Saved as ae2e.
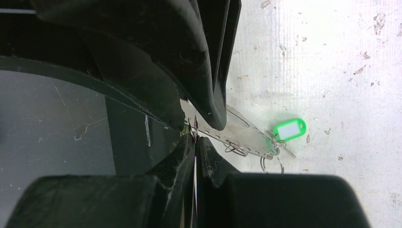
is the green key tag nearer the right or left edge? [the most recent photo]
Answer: Right.
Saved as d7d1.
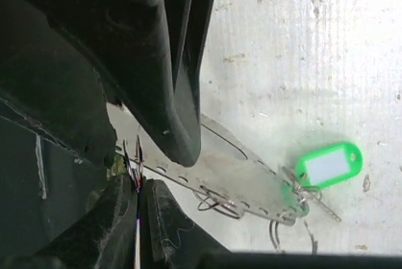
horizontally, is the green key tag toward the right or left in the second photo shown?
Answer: Right.
